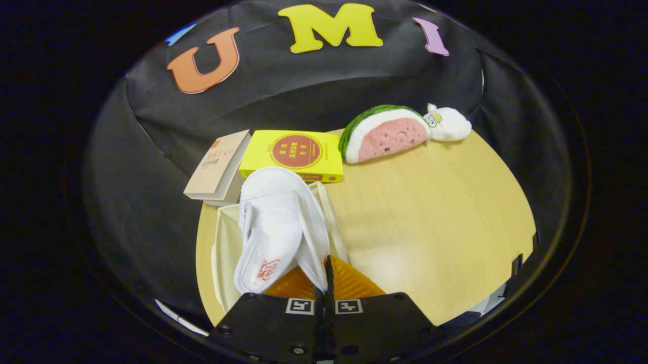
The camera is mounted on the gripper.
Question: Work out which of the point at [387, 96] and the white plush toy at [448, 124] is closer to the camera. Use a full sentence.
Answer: Between the point at [387, 96] and the white plush toy at [448, 124], the one that comes first in depth is the white plush toy at [448, 124].

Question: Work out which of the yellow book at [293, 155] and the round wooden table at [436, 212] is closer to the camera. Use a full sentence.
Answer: Between the yellow book at [293, 155] and the round wooden table at [436, 212], the one that comes first in depth is the round wooden table.

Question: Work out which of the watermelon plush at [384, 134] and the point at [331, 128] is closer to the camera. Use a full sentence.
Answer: Between the watermelon plush at [384, 134] and the point at [331, 128], the one that comes first in depth is the watermelon plush at [384, 134].

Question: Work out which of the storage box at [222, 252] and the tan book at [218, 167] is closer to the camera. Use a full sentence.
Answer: Between the storage box at [222, 252] and the tan book at [218, 167], the one that comes first in depth is the storage box.

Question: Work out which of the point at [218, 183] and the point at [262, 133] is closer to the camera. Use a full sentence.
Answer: Between the point at [218, 183] and the point at [262, 133], the one that comes first in depth is the point at [218, 183].

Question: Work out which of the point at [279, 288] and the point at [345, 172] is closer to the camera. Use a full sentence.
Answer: Between the point at [279, 288] and the point at [345, 172], the one that comes first in depth is the point at [279, 288].

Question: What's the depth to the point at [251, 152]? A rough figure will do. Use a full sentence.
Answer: The estimated depth of the point at [251, 152] from the camera is 398mm.

